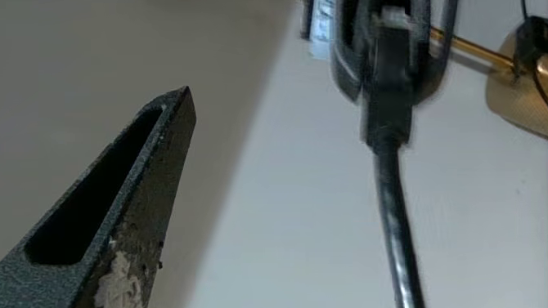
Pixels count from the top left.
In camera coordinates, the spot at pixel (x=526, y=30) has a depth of 0.56 m.
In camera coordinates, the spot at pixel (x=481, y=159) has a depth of 0.61 m.
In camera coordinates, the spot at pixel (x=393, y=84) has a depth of 0.12 m.
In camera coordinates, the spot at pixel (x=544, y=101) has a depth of 0.55 m.
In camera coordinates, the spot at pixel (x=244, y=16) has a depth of 0.61 m.
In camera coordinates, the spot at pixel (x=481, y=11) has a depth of 0.73 m.
